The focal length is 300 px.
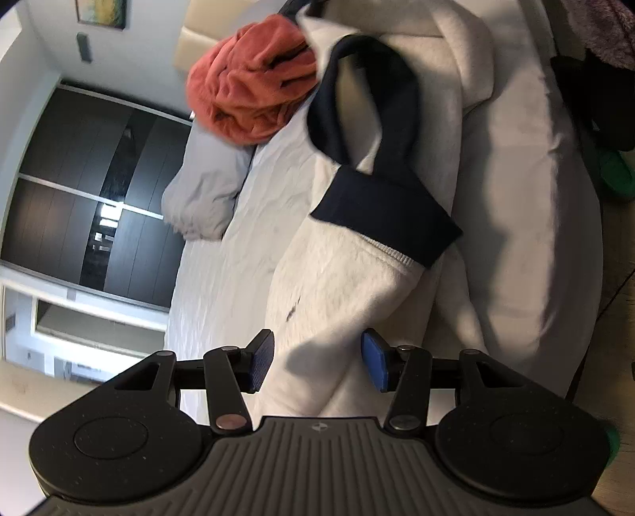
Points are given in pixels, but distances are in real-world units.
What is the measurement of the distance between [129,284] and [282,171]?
236.3cm

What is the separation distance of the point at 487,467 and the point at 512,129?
0.23m

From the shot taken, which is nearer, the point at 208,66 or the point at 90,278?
the point at 208,66

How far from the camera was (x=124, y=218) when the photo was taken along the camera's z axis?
7.113ft

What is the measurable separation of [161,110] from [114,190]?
862mm

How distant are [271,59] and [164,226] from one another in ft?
7.45

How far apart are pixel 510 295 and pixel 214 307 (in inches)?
28.44

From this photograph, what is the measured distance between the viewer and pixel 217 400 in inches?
2.72

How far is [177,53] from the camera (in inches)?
52.53

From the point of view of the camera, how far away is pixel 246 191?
2.521 feet

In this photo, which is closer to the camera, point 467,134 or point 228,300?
point 467,134

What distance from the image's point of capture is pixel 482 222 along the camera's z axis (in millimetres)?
193

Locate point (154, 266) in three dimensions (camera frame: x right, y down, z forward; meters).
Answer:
(-1.478, -0.003, 2.358)

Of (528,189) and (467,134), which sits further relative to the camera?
(467,134)

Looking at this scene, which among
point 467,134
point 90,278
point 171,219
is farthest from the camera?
point 90,278

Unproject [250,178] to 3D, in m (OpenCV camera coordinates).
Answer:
(-0.190, -0.241, 0.771)

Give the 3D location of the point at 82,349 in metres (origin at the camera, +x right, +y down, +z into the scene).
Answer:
(-3.009, 1.047, 2.751)

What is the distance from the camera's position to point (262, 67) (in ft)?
1.64

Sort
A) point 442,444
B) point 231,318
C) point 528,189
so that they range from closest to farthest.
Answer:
point 442,444 < point 528,189 < point 231,318

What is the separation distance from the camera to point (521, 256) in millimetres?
163

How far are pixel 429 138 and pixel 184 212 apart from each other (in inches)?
40.84

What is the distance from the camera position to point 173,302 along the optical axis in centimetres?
154.0

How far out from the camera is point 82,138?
1.84m
